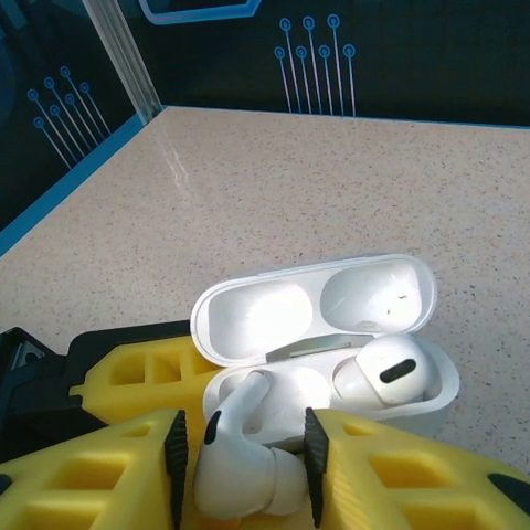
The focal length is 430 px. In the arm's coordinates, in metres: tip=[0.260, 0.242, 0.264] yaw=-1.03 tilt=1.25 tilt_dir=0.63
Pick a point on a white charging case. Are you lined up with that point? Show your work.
White charging case: pixel (326, 398)
Spot straight below the gripper: (252, 440)
Error right in the image: about 0.018 m
Error up in the image: about 0.009 m
Image right, in the arm's axes = (cos(yaw), sin(yaw)) = (cos(-1.03), sin(-1.03)) = (0.515, -0.857)
Image up, in the arm's axes = (-sin(yaw), cos(yaw)) = (0.857, 0.515)
Move = error right * image right + error up * image up = 0.018 * (0.515, -0.857) + 0.009 * (0.857, 0.515) = (0.017, -0.011) m
New position = tip + move = (0.260, 0.242) + (0.017, -0.011) = (0.277, 0.231) m
Length of the move = sqrt(0.017^2 + (-0.011)^2) = 0.02025 m
Lined up (within 0.02 m)? 0.02025 >= 0.02, so no
